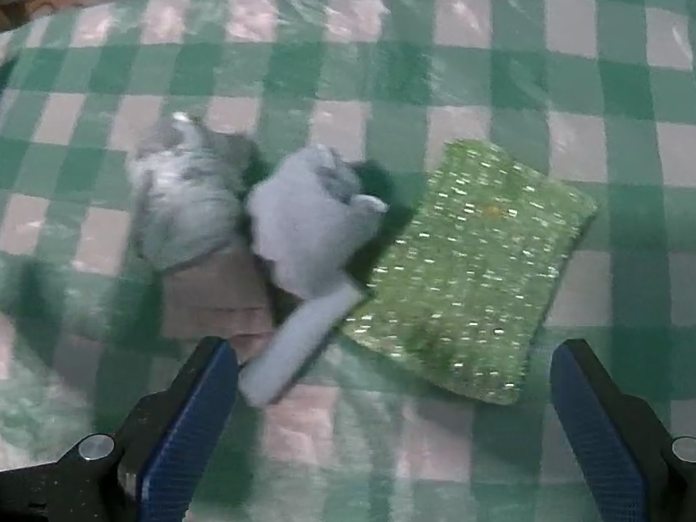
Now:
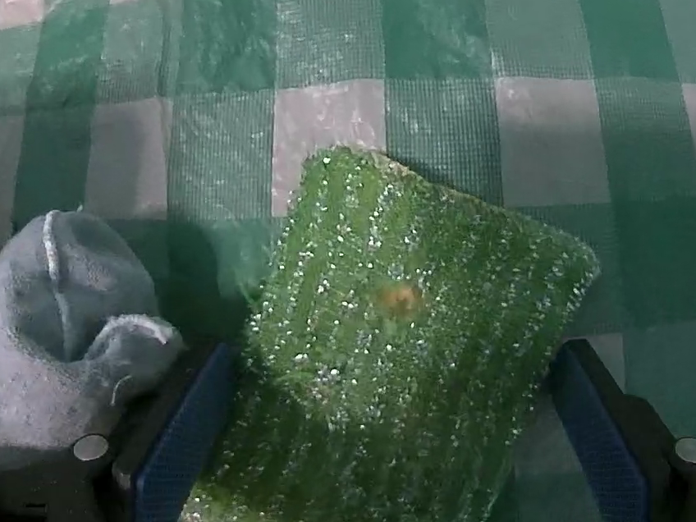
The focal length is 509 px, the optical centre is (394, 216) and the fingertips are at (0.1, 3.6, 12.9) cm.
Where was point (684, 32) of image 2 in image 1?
[662, 93]
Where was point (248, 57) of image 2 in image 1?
[414, 86]
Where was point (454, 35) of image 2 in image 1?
[528, 87]
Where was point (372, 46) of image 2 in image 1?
[484, 88]
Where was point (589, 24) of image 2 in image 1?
[604, 85]
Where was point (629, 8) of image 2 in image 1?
[629, 78]
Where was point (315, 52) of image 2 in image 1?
[452, 88]
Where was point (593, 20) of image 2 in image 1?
[607, 83]
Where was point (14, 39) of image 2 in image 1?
[249, 49]
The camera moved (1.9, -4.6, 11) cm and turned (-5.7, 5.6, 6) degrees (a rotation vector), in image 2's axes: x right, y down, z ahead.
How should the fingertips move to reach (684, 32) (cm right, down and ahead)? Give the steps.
Match in image 1: (662, 93)
Lens distortion: noticeable, but triangulation still works here
Corrected for the turn = (662, 93) rotated by (5.7, -5.6, -6) degrees = (592, 20)
Parallax in x = 592 - 684 = -92 px
Pixels from centre = 592 - 394 = 198 px
Depth = (focal length * move right - pixels from centre * move ahead) / parallax = (509 * 1.9 - 198 * 11) / (-92) = (967.1 - 2178) / (-92) = -1210.9 / (-92) = 13.2 cm
Right of the camera: about 9.0 cm
Down from the camera: about -5.7 cm
Offset = (right, down, depth) - fingertips = (9.0, -5.7, 13.2) - (0.1, 3.6, 12.9) = (8.9, -9.3, 0.3) cm
If I closed now, would that point be between the fingertips? no
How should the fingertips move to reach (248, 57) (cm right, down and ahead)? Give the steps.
Match in image 1: (414, 86)
Lens distortion: too large to triangulate
Depth by eye: about 13.5 cm
Right of the camera: about -4.1 cm
Down from the camera: about -4.5 cm
Offset = (right, down, depth) - fingertips = (-4.1, -4.5, 13.5) - (0.1, 3.6, 12.9) = (-4.2, -8.1, 0.6) cm
If I closed now, would that point be between the fingertips? no
